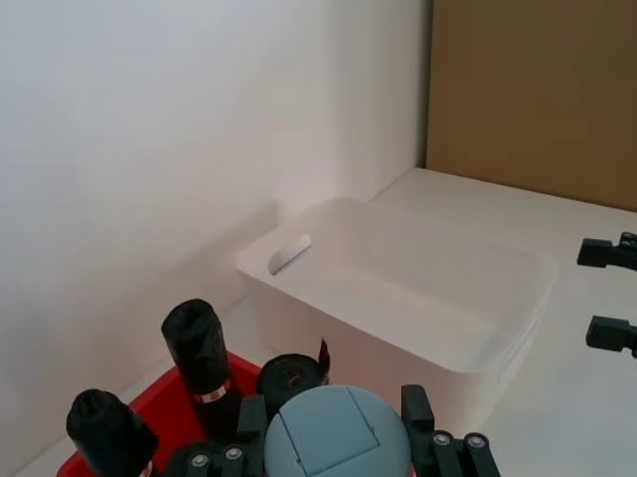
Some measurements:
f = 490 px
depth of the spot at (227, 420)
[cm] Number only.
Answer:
42.8
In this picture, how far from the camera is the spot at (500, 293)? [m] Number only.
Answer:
0.548
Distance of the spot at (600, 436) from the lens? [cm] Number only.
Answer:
45.2
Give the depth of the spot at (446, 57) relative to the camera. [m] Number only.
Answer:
0.854
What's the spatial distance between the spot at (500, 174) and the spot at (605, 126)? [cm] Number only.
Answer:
18.2
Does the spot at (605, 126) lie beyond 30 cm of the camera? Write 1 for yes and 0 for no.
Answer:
1
